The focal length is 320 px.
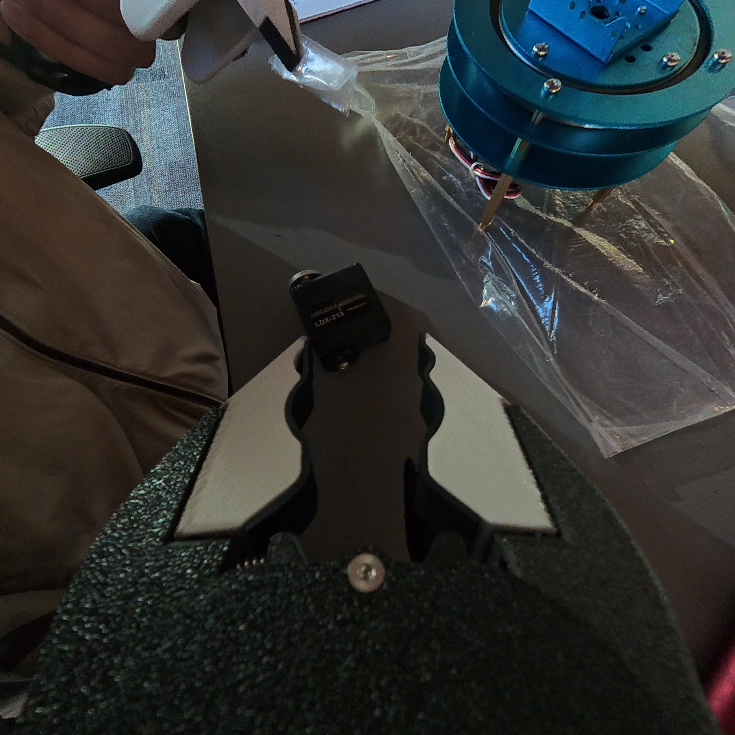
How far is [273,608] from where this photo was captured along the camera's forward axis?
47 millimetres

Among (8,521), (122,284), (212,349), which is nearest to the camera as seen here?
(8,521)

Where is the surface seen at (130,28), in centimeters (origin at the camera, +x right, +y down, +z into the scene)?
(-10.1, -14.5, 13.7)

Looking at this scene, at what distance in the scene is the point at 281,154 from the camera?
209 mm

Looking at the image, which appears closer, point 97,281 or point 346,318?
point 346,318

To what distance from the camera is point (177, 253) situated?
14.90 inches

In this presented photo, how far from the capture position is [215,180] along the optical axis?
20.4cm

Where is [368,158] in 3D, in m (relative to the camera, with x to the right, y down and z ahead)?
(0.001, -0.137, 0.208)

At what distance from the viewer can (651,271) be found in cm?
18.3

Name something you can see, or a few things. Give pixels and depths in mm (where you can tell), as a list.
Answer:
- small black servo block (341, 314): 159 mm
- large clear plastic sheet (585, 299)
- chair (93, 156): 354 mm

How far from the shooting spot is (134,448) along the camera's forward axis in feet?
0.754

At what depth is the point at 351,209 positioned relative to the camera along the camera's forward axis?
197 millimetres

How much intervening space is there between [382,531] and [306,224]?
6.94 inches

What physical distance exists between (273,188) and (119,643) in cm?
22.0

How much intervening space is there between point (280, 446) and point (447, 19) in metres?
0.340

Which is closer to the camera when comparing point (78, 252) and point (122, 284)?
point (78, 252)

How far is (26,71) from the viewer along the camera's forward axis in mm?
177

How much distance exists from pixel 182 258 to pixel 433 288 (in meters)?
0.333
